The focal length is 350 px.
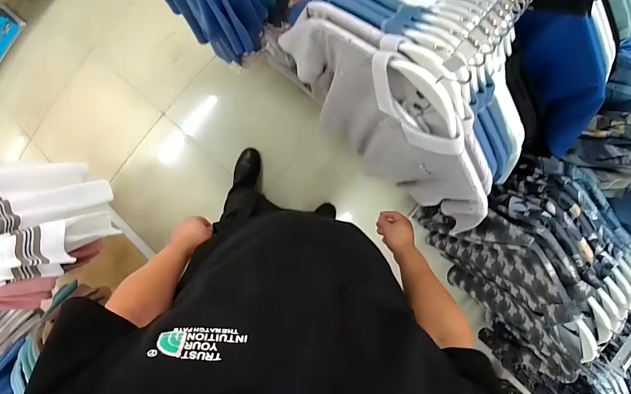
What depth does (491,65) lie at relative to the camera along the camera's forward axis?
44.9 centimetres

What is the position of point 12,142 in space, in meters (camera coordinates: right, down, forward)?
(-1.767, -0.411, 1.518)

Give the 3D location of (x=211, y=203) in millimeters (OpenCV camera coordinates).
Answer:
(-452, 26, 1495)

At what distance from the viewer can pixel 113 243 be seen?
139.7cm

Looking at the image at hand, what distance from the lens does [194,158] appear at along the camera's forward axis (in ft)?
4.916

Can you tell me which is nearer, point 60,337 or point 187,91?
point 60,337

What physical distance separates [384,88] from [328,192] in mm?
1105

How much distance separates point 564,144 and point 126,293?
2.570 feet

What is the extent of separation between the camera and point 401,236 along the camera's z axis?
2.362 feet

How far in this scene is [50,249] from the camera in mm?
710

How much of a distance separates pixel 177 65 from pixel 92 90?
19.10 inches

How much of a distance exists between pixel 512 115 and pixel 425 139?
17.6 cm

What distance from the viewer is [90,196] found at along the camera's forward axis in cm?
116.3

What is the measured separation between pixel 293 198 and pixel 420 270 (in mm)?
989

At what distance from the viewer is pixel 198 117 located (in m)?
1.509

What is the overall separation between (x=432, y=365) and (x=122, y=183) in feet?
5.265

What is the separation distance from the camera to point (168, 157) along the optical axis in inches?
58.85

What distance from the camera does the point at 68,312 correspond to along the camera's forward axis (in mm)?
296

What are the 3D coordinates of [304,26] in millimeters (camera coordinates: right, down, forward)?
(-6, -292, 553)
